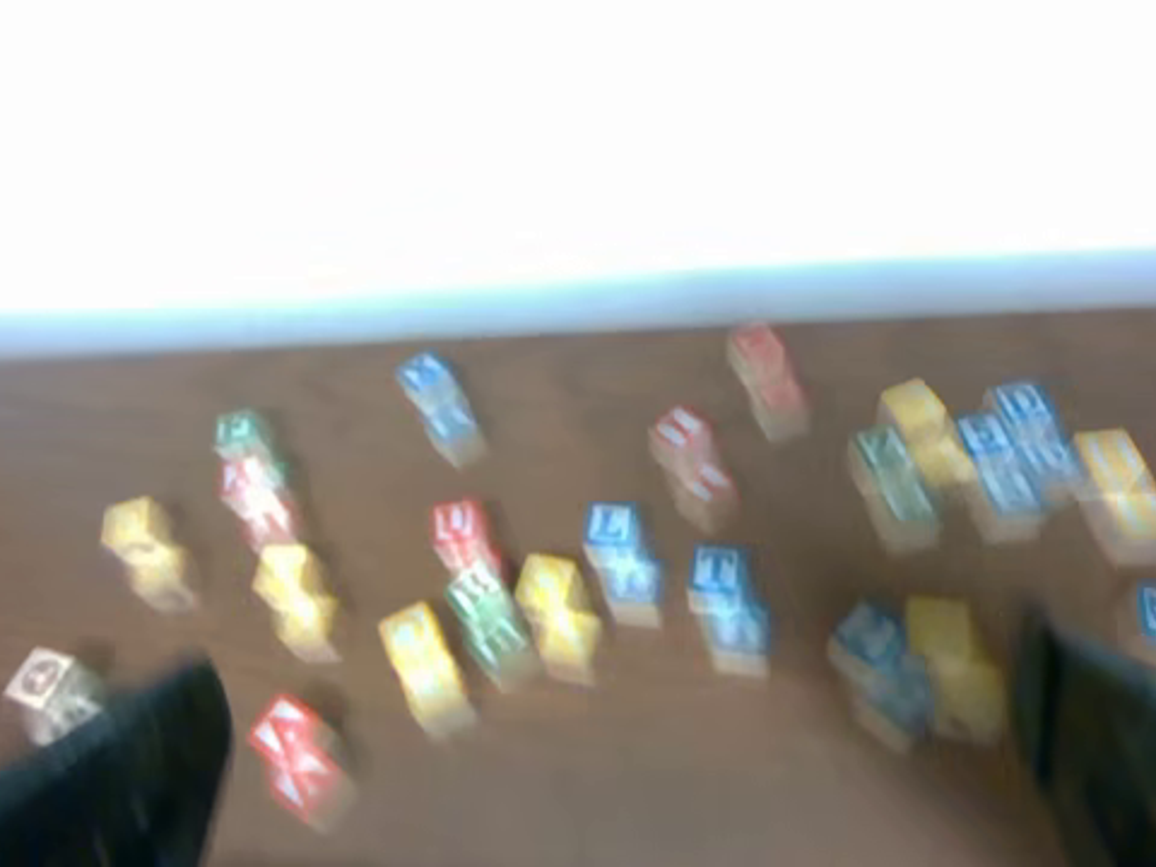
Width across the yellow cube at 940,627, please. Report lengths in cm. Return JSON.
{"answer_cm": 3.4}
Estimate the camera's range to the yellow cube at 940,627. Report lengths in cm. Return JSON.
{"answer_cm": 40.9}
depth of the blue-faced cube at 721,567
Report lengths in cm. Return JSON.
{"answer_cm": 44.5}
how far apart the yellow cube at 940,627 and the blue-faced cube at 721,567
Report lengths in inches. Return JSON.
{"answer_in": 4.7}
